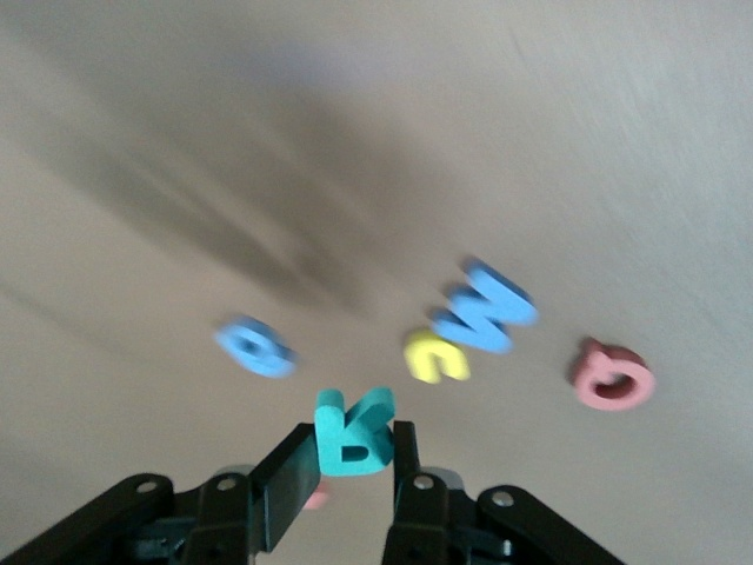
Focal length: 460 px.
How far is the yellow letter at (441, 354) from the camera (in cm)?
21.8
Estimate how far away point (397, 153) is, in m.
0.165
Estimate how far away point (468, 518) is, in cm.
11.1
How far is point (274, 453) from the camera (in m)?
0.133
